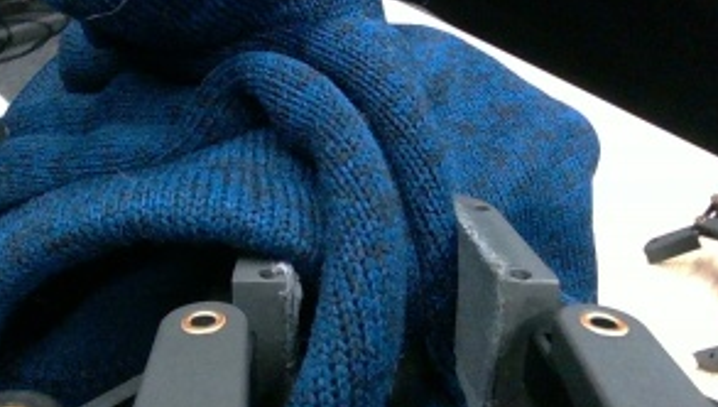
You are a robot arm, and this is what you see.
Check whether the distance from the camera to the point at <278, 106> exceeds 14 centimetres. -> No.
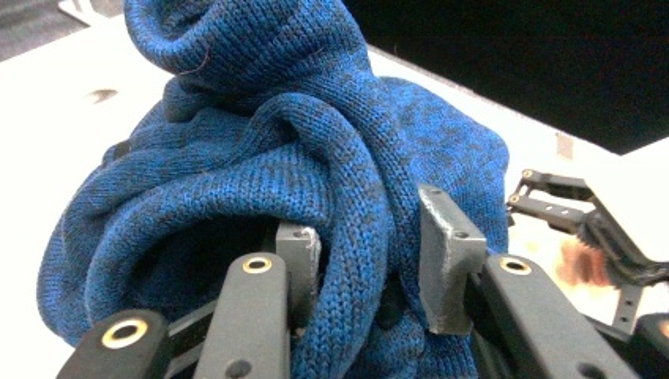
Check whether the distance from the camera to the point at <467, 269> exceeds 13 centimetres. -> No.
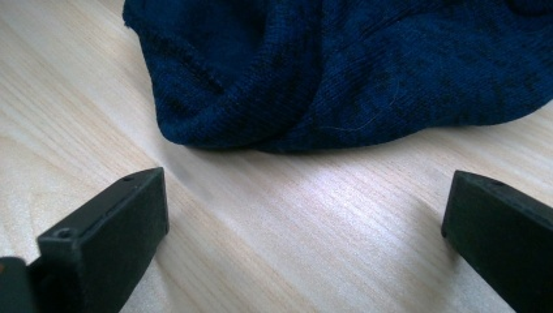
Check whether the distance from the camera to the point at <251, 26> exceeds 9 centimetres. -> Yes.
